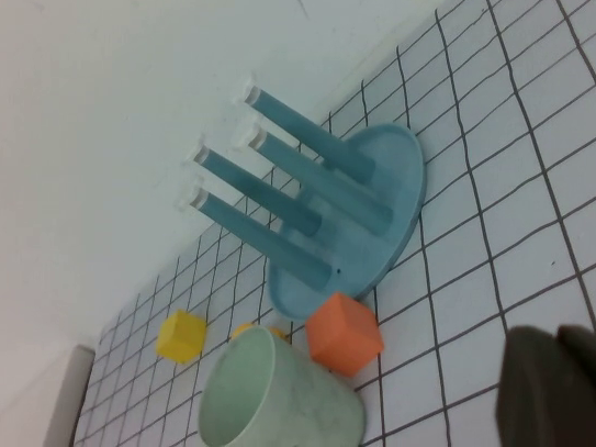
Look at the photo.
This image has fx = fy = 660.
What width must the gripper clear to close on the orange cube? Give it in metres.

Maybe 0.047 metres.

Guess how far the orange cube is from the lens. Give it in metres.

I'd estimate 0.407 metres.

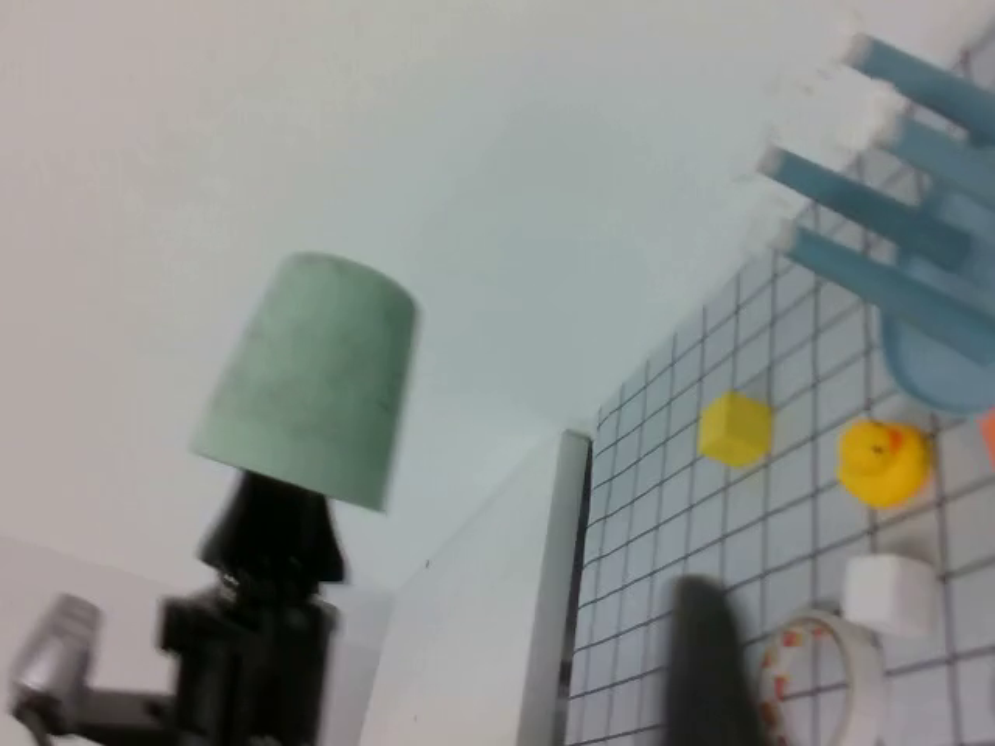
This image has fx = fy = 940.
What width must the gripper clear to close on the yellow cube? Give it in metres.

Maybe 0.049 metres.

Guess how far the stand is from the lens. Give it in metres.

I'd estimate 0.475 metres.

